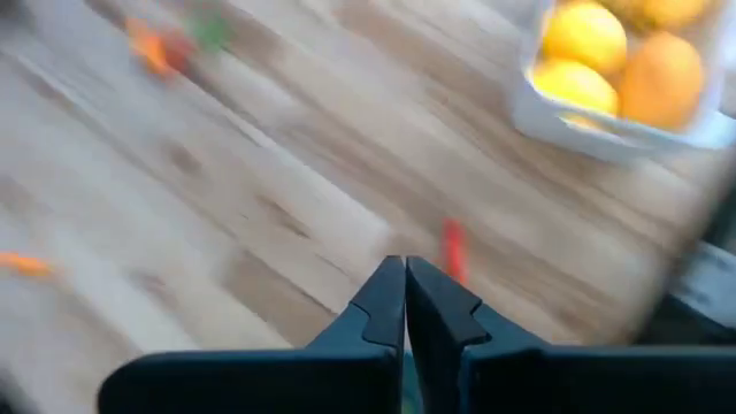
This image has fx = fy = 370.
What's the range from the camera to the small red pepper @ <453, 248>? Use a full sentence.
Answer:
The camera is separated from the small red pepper @ <453, 248> by 12.5 inches.
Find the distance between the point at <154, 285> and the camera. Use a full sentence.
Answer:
The distance from the camera to the point at <154, 285> is 13.4 inches.
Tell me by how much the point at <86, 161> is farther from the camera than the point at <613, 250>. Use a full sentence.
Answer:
The additional distance from the camera to the point at <86, 161>, beyond the point at <613, 250>, is 2.4 inches.
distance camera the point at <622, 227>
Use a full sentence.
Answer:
The camera sees the point at <622, 227> at a depth of 12.3 inches.
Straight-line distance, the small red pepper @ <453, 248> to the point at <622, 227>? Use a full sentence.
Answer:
The segment joining the small red pepper @ <453, 248> and the point at <622, 227> has a length of 5.6 inches.
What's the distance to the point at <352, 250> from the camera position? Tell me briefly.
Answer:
The camera depth at the point at <352, 250> is 13.0 inches.
